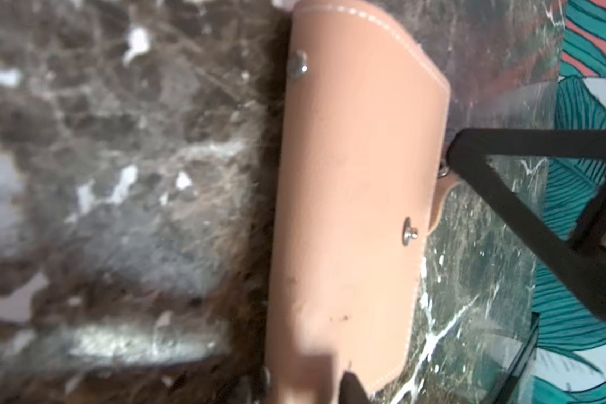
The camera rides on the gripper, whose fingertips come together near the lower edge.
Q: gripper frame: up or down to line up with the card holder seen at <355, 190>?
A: The gripper should go up.
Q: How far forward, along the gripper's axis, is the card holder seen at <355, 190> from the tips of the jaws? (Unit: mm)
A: 23 mm ahead.
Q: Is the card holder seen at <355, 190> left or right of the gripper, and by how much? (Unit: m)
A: Something like 0.018 m to the right.
